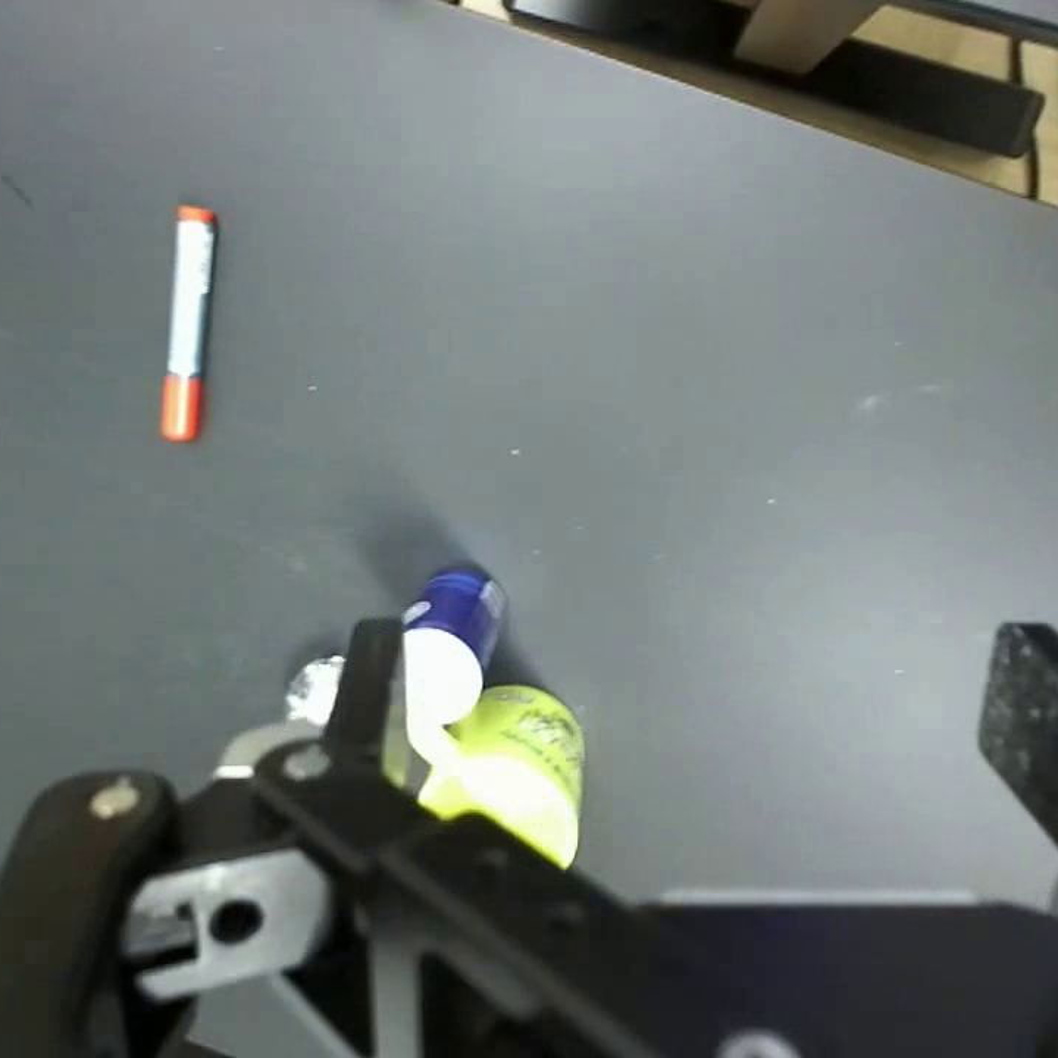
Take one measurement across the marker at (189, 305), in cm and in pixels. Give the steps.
True size ≈ 13.2 cm
Opposite edges: (178, 441), (198, 207)
Size in pixels = √((198 - 178)² + (441 - 207)²) = 235 px
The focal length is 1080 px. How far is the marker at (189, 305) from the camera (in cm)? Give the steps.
Depth = focal length · true size / size in pixels = 1080 · 13.2 / 235 = 60.7 cm
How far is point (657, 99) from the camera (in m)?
0.55
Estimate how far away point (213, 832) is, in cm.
11.1
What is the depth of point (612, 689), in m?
0.65
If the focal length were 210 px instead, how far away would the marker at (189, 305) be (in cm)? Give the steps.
Depth = focal length · true size / size in pixels = 210 · 13.2 / 235 = 11.8 cm
